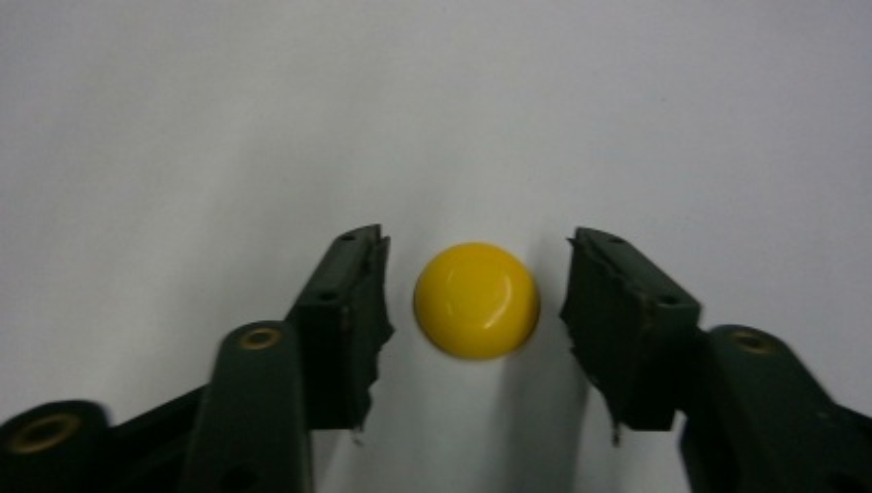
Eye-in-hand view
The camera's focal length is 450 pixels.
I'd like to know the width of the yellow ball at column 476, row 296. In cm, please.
2.9 centimeters
